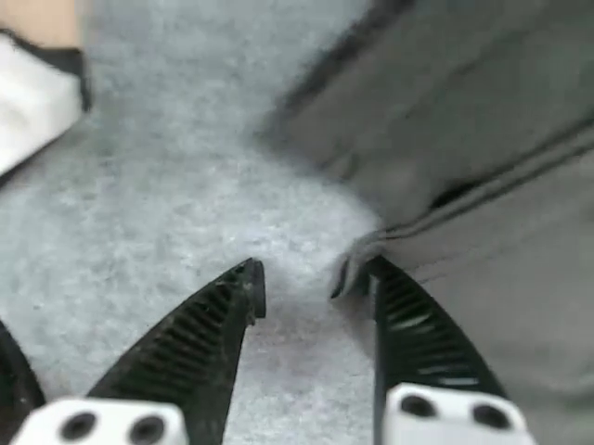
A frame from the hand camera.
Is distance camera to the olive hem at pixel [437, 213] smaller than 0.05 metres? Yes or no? No.
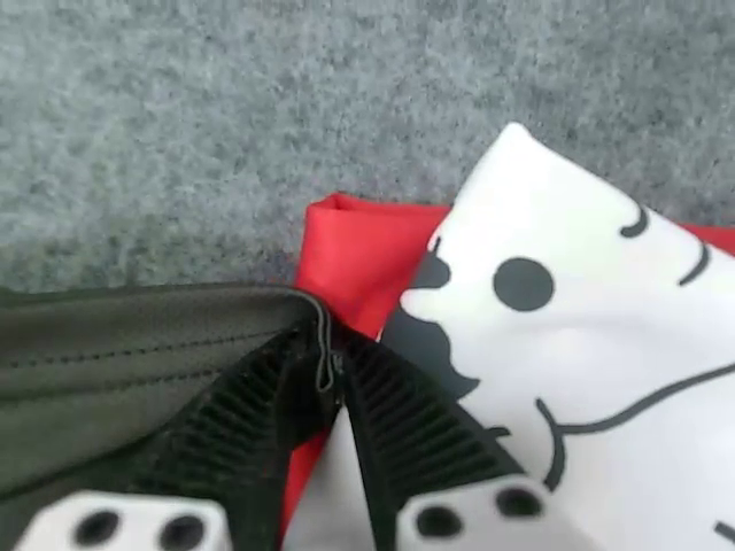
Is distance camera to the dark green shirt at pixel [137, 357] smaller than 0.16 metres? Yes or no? Yes.
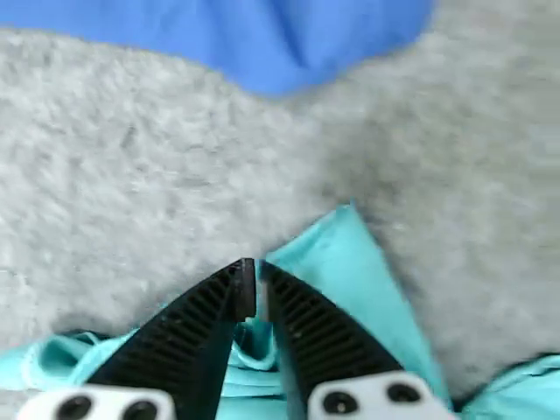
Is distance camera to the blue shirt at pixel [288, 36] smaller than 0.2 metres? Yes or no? Yes.
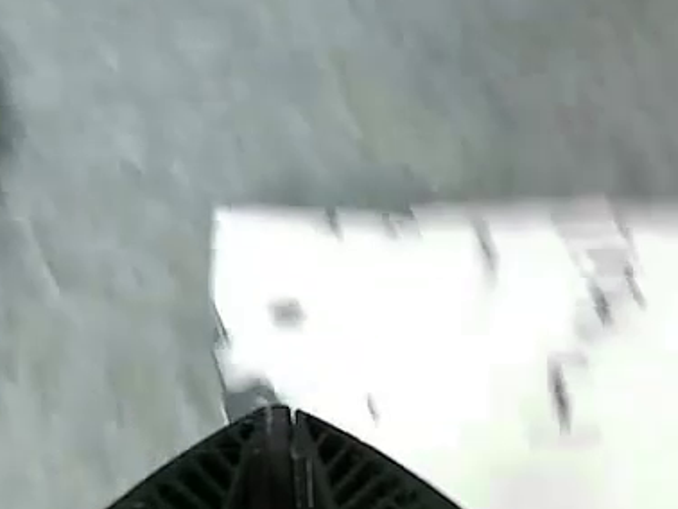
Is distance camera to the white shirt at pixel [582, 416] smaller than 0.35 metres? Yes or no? Yes.
